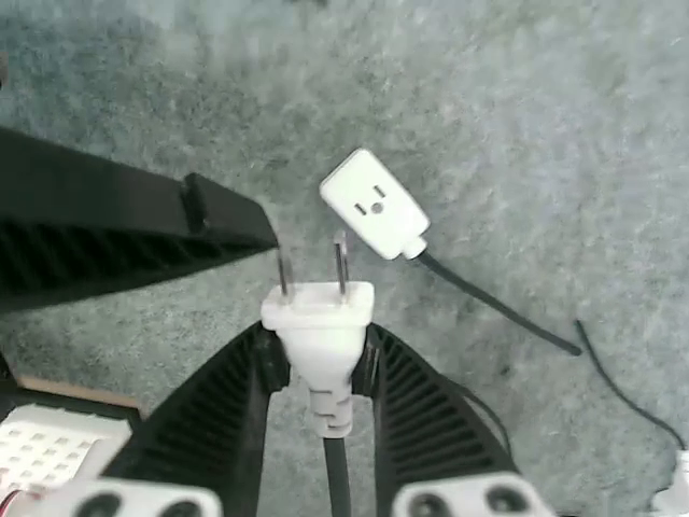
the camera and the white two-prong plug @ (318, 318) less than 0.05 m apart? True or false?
False.
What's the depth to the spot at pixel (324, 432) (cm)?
The camera is 13.1 cm from the spot at pixel (324, 432).
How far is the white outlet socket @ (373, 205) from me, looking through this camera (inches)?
About 8.9 in.
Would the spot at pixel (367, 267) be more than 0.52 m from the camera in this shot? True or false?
False.
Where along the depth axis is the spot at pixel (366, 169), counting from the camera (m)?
Somewhere near 0.221 m.
